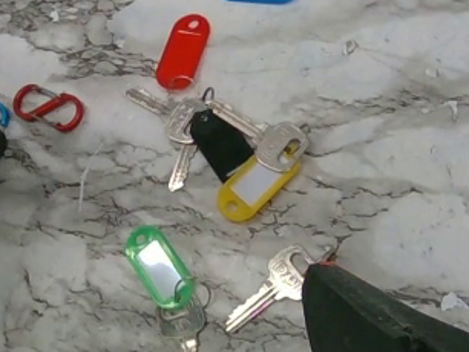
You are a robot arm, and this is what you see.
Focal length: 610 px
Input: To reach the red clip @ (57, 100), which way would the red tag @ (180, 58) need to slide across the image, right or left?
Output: Left.
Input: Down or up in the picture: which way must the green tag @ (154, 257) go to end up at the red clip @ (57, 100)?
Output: Up.
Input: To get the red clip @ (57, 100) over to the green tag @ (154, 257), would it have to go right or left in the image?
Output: Right.
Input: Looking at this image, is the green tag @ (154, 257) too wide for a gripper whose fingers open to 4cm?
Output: Nope.
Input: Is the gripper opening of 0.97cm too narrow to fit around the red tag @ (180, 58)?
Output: Yep.
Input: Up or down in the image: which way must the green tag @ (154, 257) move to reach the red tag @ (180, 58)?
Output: Up.
